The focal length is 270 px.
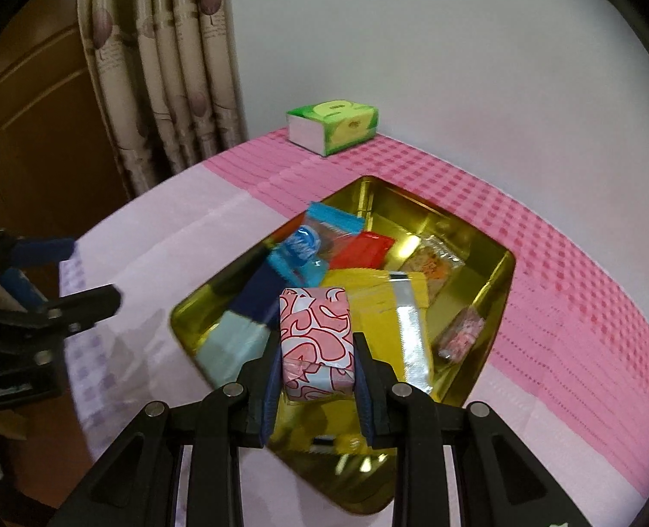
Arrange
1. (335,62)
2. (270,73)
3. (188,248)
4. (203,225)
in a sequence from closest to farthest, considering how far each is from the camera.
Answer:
(188,248)
(203,225)
(335,62)
(270,73)

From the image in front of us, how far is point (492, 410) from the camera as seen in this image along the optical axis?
6.0 centimetres

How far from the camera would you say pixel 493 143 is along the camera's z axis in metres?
0.33

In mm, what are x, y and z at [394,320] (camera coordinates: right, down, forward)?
(38, 30, 136)

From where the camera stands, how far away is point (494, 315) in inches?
6.78

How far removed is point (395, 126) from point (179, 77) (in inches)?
24.85

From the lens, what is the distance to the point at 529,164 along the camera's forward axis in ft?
0.98

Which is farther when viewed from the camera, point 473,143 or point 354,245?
point 473,143

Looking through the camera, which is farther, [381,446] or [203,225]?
[203,225]

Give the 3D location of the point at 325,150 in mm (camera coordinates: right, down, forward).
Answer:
(2, -175, 386)

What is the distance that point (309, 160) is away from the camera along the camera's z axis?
0.39m

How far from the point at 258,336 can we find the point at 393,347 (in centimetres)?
8.0

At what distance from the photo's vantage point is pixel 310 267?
0.16m

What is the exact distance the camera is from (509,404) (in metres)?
0.15

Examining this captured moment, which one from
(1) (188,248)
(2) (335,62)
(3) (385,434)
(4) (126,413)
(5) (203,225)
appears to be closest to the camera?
(3) (385,434)

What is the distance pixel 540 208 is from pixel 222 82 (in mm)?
870

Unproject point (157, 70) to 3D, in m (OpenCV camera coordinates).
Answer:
(-0.446, -0.533, 0.464)

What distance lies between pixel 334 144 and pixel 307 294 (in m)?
0.34

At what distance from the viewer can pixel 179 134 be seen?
65.3 cm

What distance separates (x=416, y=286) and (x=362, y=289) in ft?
0.11

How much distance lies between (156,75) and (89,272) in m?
0.60

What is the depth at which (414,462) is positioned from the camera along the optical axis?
0.05 meters
